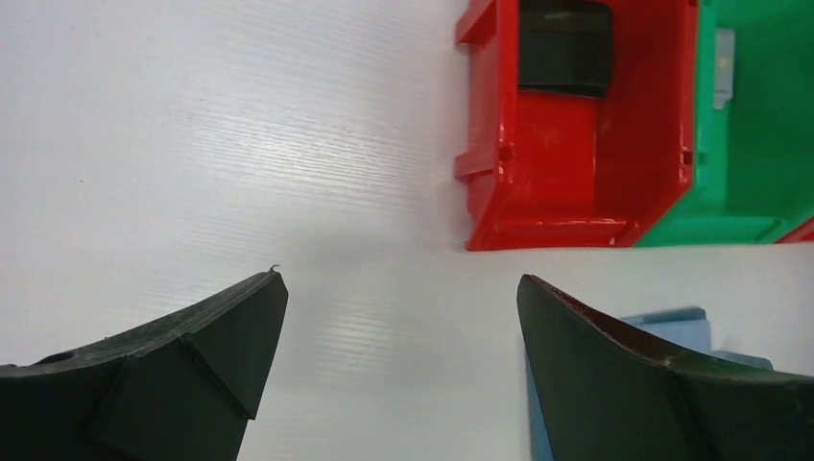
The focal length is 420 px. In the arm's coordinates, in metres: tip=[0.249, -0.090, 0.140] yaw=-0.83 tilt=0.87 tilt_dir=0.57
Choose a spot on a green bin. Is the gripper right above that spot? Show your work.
Green bin: pixel (747, 202)
Going straight down, the gripper lands at: (368, 253)
Error right in the picture ≈ 0.291 m
Error up in the picture ≈ 0.037 m
Picture right, in the arm's axes = (cos(yaw), sin(yaw)) = (cos(-0.83), sin(-0.83)) = (0.675, -0.738)
Picture up, in the arm's axes = (-sin(yaw), cos(yaw)) = (0.738, 0.675)
Move = error right × picture right + error up × picture up = 0.291 × (0.675, -0.738) + 0.037 × (0.738, 0.675) = (0.224, -0.190) m
Goal = tip + move = (0.249, -0.090) + (0.224, -0.190) = (0.473, -0.280) m
Length of the move = √(0.224² + (-0.190)²) = 0.294 m
Lined up (within 0.02 m)? 0.294 ≥ 0.02, so no
